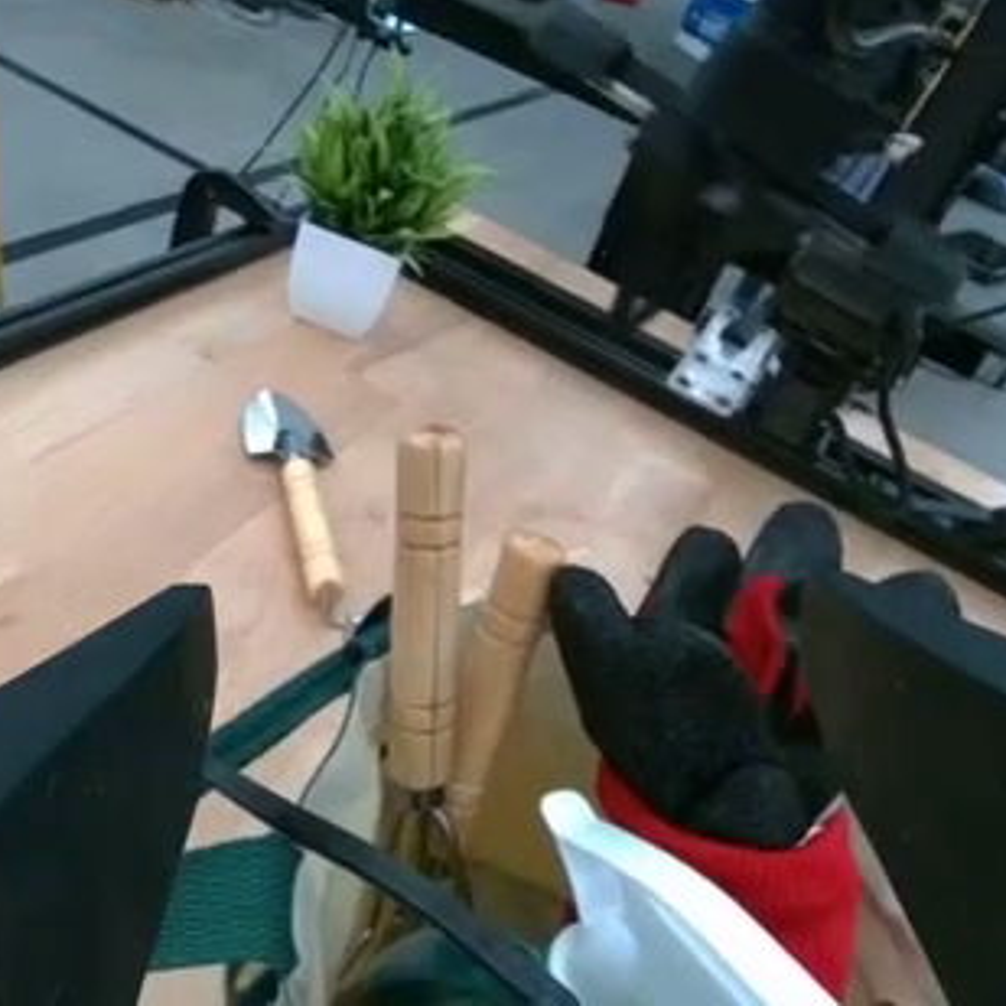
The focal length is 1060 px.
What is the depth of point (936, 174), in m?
0.614
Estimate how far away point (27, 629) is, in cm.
41.4
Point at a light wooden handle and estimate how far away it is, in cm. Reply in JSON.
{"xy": [304, 499], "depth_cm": 51.7}
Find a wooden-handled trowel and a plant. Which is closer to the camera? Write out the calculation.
Wooden-handled trowel: pixel (281, 434), depth: about 56.0 cm
Plant: pixel (389, 180), depth: about 61.9 cm
Compare the depths: 56.0 < 61.9
Closer to the camera: wooden-handled trowel
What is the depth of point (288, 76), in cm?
400.0
